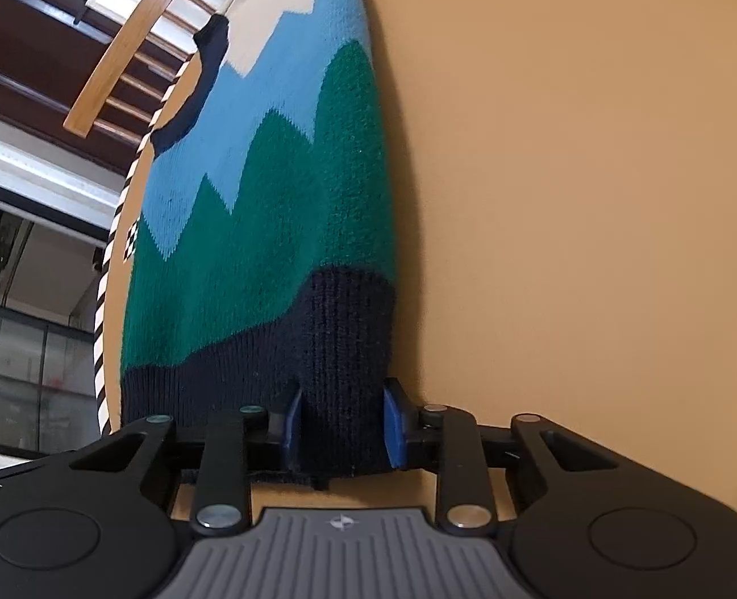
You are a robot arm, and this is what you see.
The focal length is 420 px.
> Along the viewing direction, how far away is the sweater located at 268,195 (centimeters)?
In camera coordinates, the sweater located at 268,195 has a depth of 23.1 centimeters.
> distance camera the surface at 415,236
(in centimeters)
Measured from the camera, the surface at 415,236 is 19.3 centimeters away.
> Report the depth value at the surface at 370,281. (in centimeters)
The surface at 370,281 is at a depth of 15.6 centimeters.
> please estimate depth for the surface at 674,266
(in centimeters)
The surface at 674,266 appears at a camera distance of 12.1 centimeters.
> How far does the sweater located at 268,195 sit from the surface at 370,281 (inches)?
Straight-line distance, the surface at 370,281 to the sweater located at 268,195: 4.2 inches.
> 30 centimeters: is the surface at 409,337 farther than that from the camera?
No.
